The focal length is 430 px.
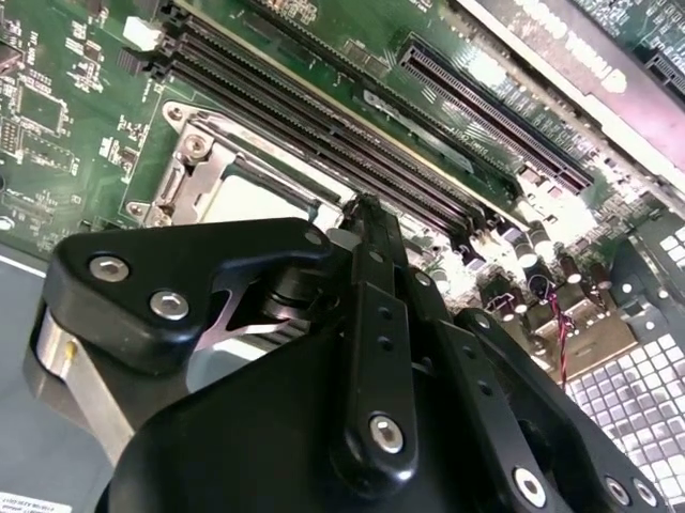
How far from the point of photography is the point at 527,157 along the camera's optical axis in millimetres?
160

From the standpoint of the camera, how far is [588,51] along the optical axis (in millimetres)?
77

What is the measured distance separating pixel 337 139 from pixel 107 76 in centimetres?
8.8

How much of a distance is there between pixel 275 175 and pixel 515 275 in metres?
0.13

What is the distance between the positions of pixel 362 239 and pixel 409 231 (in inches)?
2.63

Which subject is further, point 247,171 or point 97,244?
point 247,171

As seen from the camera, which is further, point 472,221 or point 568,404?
point 472,221

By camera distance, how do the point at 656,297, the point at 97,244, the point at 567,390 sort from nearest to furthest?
the point at 97,244 → the point at 656,297 → the point at 567,390

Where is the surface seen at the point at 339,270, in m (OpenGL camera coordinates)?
(0.000, -0.005, -0.118)

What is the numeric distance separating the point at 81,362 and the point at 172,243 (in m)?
0.03

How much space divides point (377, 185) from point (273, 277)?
0.08 metres

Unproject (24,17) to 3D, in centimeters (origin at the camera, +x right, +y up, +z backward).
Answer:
(-10.9, 8.1, -14.4)

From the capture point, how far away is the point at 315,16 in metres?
0.14

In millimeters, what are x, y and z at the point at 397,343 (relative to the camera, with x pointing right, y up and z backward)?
(12, -19, -87)

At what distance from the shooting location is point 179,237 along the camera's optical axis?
0.09 m

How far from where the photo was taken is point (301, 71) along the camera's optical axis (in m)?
0.12

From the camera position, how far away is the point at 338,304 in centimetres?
10.4

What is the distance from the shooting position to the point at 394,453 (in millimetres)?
62

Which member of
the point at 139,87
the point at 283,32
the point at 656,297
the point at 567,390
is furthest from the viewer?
the point at 567,390

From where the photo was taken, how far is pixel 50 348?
7.8 centimetres

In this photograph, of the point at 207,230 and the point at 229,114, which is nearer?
the point at 207,230

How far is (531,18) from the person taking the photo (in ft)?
0.24

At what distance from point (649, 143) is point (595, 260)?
0.427 ft
